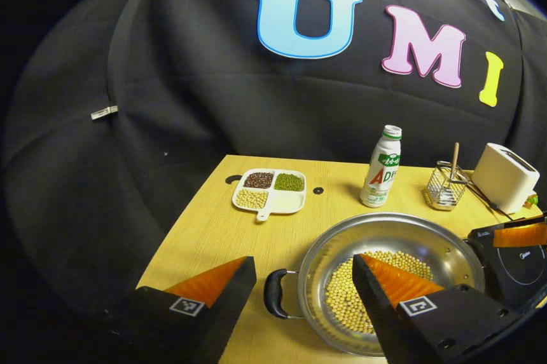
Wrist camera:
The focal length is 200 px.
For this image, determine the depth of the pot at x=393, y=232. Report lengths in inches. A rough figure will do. That's 12 in.
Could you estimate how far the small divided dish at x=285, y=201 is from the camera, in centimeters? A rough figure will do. 43 cm from the camera.
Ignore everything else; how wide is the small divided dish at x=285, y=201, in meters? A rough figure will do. I'd put it at 0.16 m.
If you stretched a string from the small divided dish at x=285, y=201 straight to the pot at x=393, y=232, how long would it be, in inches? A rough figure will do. Somewhere around 9 in.
